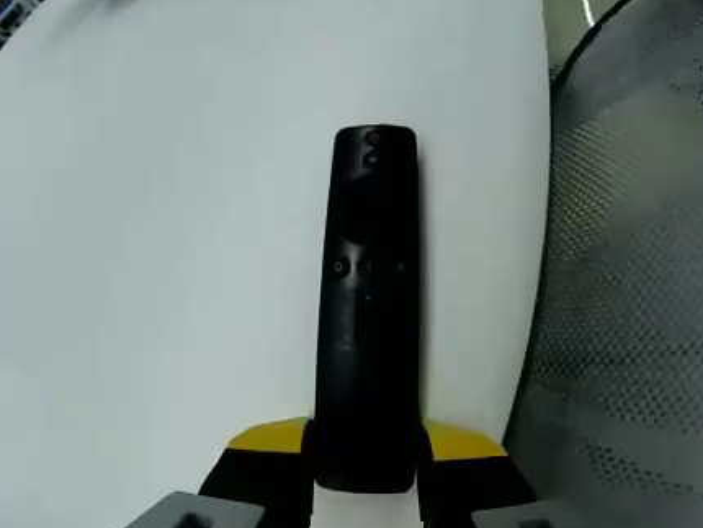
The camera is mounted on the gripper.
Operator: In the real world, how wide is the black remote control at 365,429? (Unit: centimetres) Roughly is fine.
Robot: 3 centimetres.
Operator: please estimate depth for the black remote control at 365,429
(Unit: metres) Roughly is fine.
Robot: 0.10 metres.
